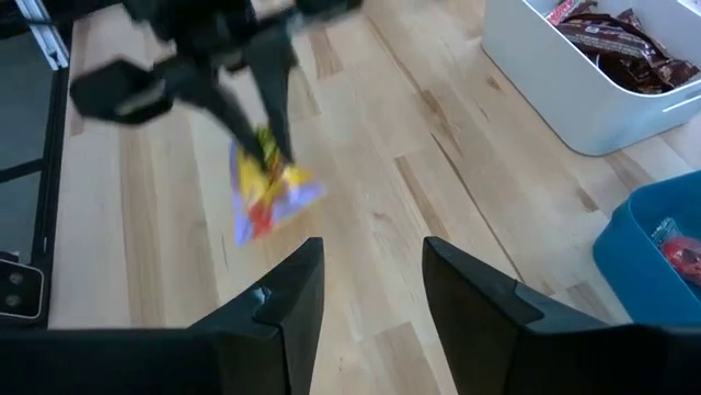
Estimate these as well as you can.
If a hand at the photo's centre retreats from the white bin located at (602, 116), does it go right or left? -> Left.
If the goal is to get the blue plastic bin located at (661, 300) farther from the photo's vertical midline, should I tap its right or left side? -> Left.
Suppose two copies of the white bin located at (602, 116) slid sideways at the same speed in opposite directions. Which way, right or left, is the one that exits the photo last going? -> Left.
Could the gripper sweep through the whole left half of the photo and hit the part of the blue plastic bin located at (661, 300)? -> No.
